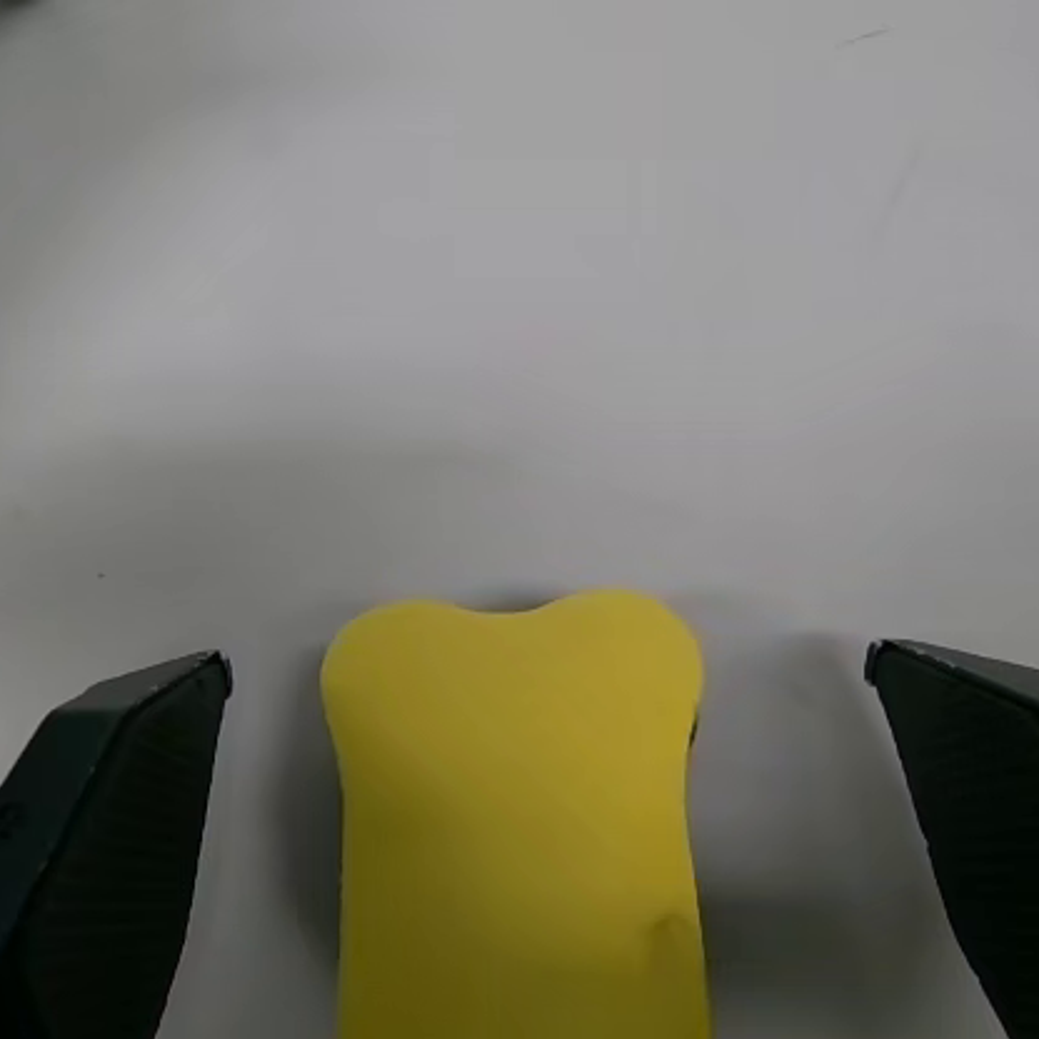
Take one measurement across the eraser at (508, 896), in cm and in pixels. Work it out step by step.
Actual span ≈ 3.1 cm
Opposite edges: (341, 901), (695, 892)
Span in pixels = √((695 - 341)² + (901 - 892)²) = 354 px
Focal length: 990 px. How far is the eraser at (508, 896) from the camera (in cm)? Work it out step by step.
Distance from the camera = focal length × actual span / span in pixels = 990 × 3.1 / 354 = 8.7 cm
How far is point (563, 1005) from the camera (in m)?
0.081
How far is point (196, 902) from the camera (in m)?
0.102
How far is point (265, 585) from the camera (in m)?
0.119
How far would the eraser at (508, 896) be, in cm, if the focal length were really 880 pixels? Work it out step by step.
Distance from the camera = focal length × actual span / span in pixels = 880 × 3.1 / 354 = 7.7 cm
